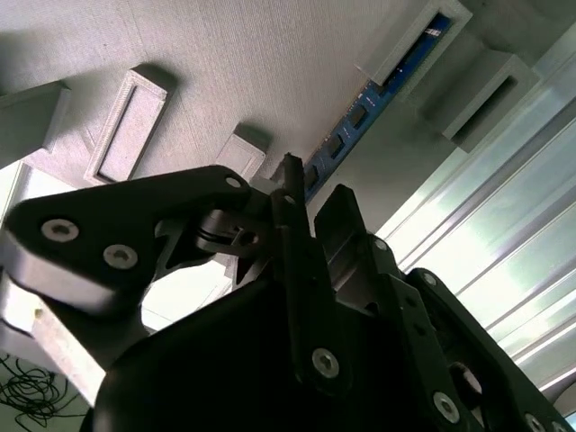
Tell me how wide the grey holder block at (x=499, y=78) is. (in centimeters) 2.3 cm.
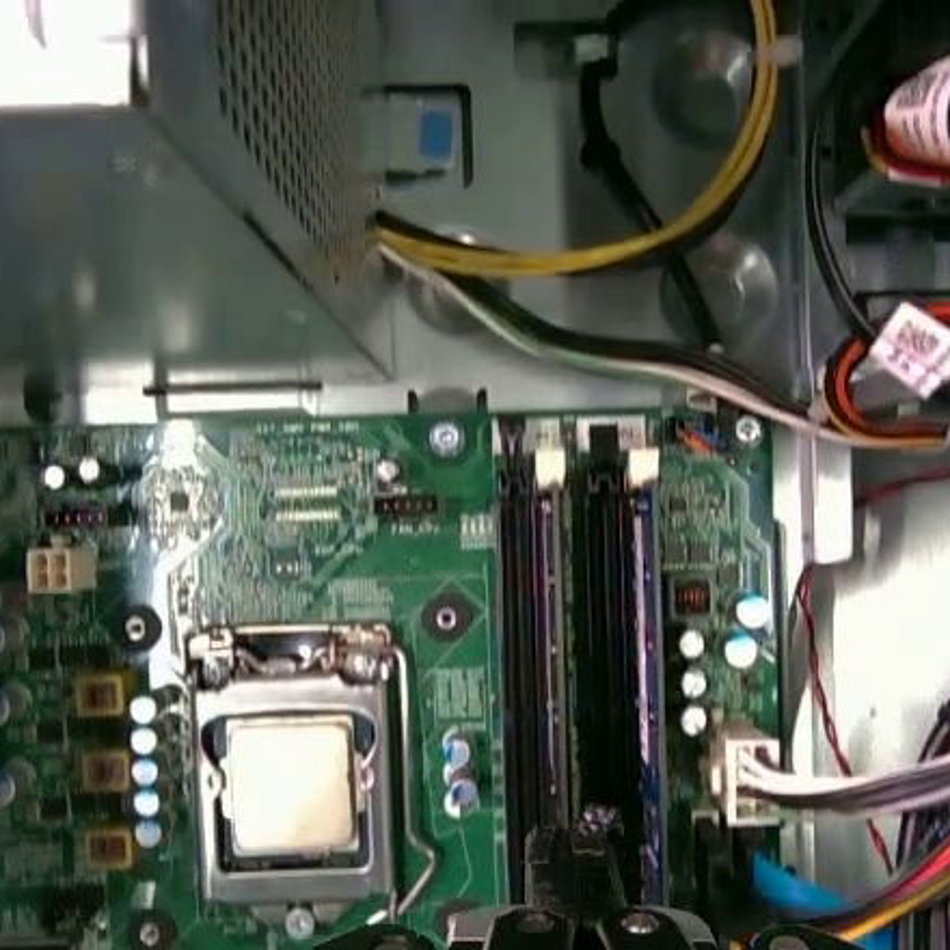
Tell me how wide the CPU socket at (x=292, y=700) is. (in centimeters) 4.6 cm.
